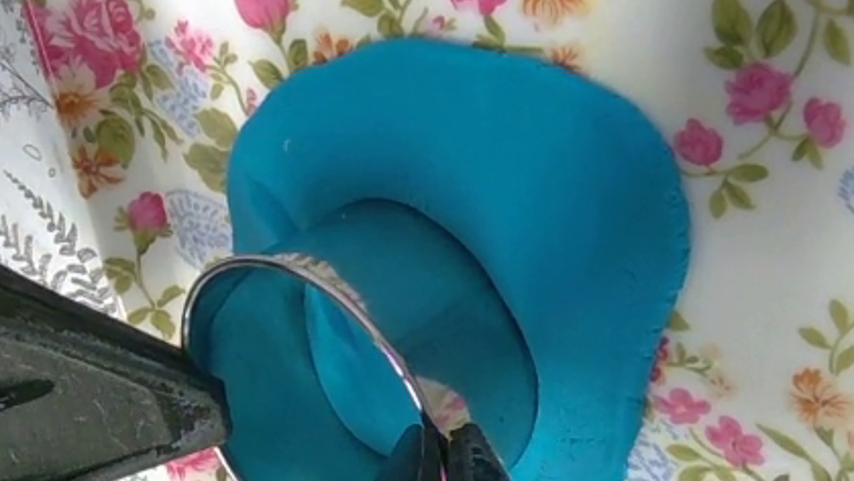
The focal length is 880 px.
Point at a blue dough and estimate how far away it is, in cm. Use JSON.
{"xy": [469, 133], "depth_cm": 15.5}
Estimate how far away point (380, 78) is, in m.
0.162
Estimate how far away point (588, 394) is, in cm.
16.3
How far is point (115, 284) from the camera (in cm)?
22.9
